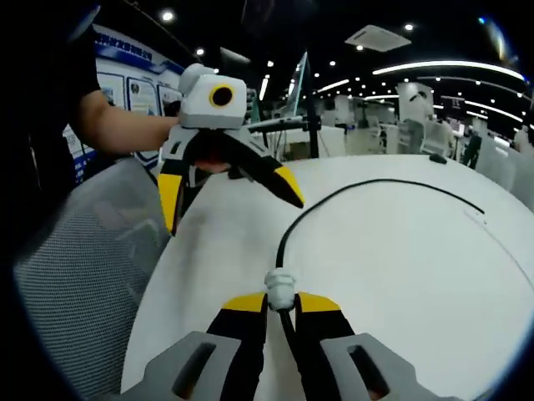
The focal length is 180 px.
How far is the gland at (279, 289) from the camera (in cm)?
11.8
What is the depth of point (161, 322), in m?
0.13
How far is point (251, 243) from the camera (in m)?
0.24
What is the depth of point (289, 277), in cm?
11.7
